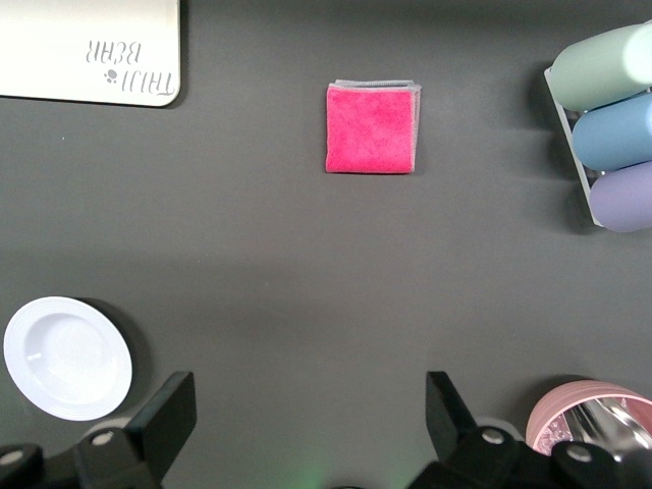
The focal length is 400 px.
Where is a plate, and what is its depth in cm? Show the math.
Location: (66, 354)
Endpoints: (19, 309), (116, 406)
Apparent size = √((116 - 19)² + (406 - 309)²) = 137 px
Physical size ≈ 22.5 cm
Depth = focal length · physical size / apparent size = 400 · 22.5 / 137 = 65.7 cm
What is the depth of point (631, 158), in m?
0.416
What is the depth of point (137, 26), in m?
0.549
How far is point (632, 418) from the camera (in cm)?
51.6
